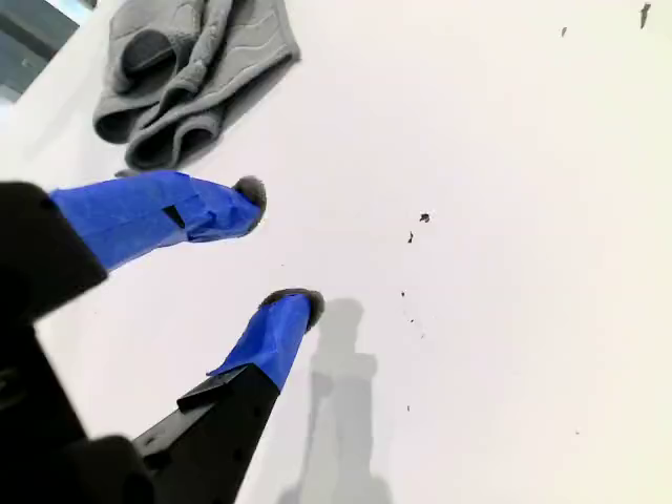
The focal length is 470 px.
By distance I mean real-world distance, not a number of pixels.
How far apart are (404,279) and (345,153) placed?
0.071 metres

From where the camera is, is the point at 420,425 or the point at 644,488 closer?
the point at 644,488

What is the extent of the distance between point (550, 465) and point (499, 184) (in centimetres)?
8.5

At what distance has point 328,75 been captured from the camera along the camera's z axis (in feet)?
0.787

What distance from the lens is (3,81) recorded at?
2.372 meters

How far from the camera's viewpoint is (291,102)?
24.9 centimetres

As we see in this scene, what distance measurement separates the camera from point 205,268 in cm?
23.6

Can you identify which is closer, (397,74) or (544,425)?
(544,425)

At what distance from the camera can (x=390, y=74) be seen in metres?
0.212

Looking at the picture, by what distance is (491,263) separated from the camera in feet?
0.487

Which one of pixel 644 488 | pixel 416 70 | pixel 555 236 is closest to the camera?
pixel 644 488

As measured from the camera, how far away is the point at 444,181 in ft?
0.561

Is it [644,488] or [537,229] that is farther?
[537,229]

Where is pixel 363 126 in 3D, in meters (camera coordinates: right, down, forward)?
(0.011, -0.055, 0.209)

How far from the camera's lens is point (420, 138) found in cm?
18.6

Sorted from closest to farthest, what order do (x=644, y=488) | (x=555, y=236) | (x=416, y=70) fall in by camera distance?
(x=644, y=488)
(x=555, y=236)
(x=416, y=70)

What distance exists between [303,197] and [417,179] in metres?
0.057

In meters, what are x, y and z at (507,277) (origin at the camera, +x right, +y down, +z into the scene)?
(0.051, 0.008, 0.144)

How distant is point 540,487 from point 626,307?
51 mm

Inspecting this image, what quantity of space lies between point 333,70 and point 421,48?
0.165 ft

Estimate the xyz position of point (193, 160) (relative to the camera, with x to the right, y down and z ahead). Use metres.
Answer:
(-0.087, -0.054, 0.284)

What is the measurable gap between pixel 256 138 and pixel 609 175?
0.570ft

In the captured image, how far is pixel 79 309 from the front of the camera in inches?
11.50
